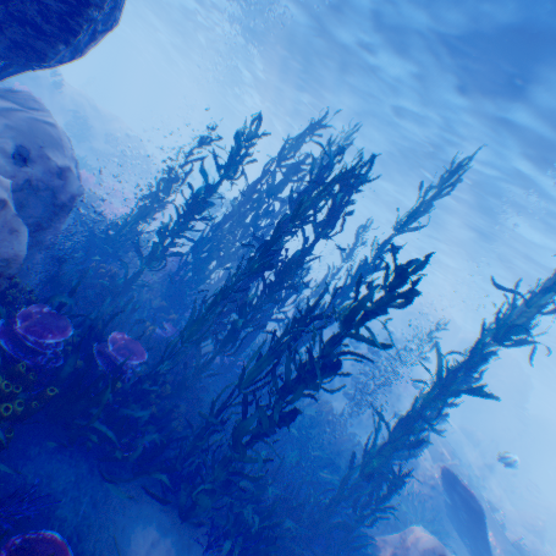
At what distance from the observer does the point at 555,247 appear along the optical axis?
1924 centimetres

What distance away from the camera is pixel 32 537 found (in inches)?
161

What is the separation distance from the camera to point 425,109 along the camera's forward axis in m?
16.5

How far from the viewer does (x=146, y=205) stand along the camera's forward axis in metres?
9.85

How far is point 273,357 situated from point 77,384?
9.66 ft

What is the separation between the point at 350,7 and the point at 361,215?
35.2 m

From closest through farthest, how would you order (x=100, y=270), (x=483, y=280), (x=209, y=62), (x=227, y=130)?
(x=100, y=270), (x=483, y=280), (x=209, y=62), (x=227, y=130)

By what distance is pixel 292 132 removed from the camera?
36.8m

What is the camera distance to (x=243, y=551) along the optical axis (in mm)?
7022

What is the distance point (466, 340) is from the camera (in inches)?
1459

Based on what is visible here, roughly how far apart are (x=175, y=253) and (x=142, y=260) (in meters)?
0.75

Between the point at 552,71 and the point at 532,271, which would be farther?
the point at 532,271

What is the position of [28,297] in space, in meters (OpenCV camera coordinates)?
(-4.00, 0.28, 6.24)

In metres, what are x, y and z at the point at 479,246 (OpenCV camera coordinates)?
(13.69, -2.31, 26.87)

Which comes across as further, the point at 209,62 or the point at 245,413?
the point at 209,62

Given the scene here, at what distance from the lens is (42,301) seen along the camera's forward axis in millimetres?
7220

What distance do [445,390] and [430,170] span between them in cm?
1694

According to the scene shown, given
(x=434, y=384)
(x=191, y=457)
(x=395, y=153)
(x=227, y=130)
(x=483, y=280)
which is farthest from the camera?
(x=227, y=130)

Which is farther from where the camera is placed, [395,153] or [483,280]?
[483,280]

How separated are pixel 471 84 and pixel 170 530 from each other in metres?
15.0

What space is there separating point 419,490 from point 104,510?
1318cm

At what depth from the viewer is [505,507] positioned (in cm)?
2359

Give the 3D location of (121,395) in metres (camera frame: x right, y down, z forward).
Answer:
(-2.74, 2.00, 7.00)
